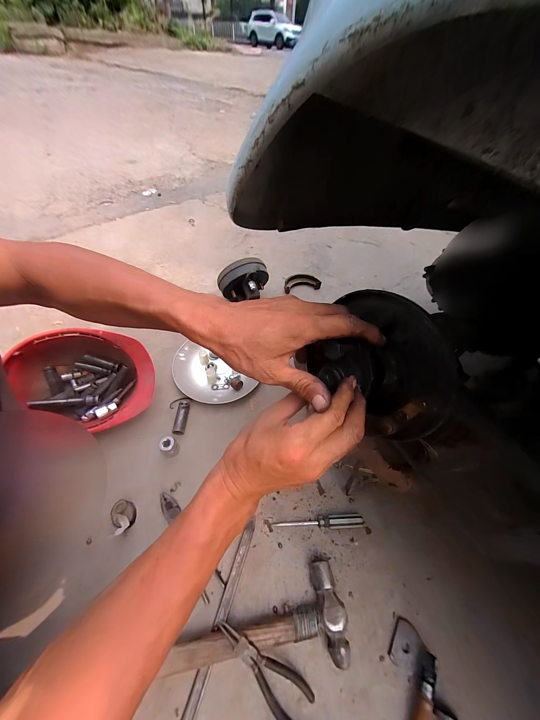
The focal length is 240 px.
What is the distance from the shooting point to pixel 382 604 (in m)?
0.430

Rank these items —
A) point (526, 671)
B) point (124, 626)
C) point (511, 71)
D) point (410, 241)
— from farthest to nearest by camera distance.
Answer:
point (410, 241) → point (526, 671) → point (124, 626) → point (511, 71)

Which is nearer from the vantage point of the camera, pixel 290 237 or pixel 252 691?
pixel 252 691

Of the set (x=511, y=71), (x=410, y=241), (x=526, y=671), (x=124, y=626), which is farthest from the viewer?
(x=410, y=241)

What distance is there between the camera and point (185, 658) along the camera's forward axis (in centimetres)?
35.4

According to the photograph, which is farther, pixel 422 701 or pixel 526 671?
pixel 526 671

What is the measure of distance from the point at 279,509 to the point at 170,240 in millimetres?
1189

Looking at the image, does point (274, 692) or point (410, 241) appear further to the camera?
point (410, 241)

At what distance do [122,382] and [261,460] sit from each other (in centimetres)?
50.4

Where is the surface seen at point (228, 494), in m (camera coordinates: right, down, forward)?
(-0.039, 0.125, 0.228)

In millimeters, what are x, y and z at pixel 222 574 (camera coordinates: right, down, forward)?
(-85, 385, 437)

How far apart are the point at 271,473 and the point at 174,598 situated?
0.124 metres

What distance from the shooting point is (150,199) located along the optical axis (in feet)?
4.463

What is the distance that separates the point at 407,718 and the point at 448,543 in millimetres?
254

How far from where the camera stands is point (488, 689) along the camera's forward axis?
0.377 meters

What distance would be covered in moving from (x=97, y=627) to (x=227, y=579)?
30.9 centimetres

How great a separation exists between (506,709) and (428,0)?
0.776m

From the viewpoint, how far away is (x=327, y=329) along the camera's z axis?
0.215 metres

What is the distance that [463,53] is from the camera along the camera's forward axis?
16.2 centimetres

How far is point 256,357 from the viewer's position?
8.70 inches

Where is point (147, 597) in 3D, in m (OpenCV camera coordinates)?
(-0.098, 0.189, 0.195)

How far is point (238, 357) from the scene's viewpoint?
0.229 m

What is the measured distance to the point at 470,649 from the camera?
403mm
